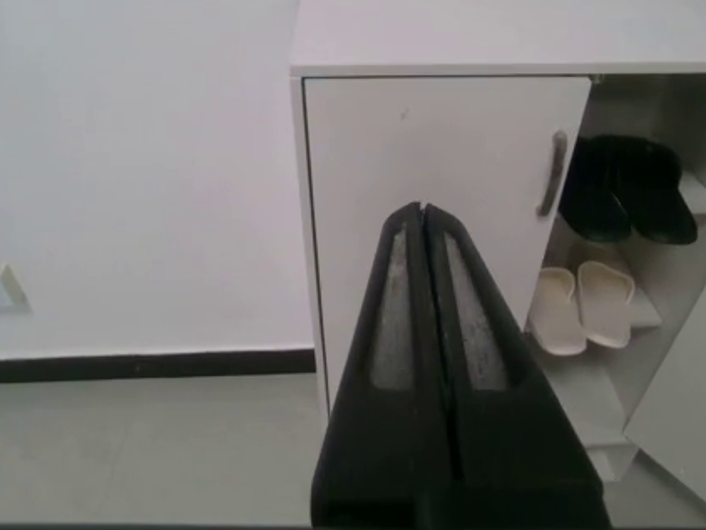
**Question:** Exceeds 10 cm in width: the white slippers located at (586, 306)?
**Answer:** No.

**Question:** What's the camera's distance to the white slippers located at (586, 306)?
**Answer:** 75.1 cm.

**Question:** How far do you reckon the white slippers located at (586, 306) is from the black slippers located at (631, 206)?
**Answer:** 18.9 cm.

